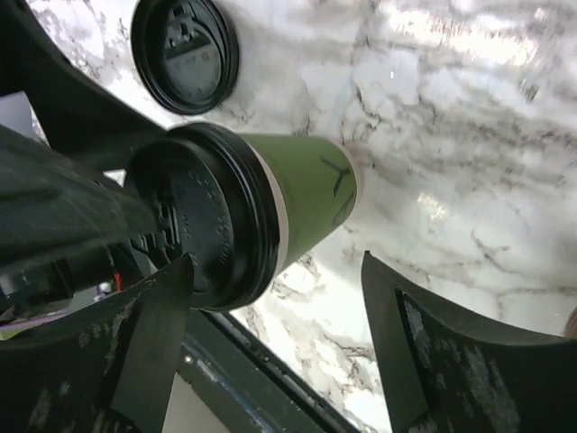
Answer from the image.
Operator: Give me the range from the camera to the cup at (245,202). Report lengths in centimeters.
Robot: around 14.2 cm
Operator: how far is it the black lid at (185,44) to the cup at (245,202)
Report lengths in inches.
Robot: around 7.8 in
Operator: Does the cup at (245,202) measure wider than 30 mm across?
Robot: yep
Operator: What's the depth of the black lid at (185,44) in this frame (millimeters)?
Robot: around 275 mm
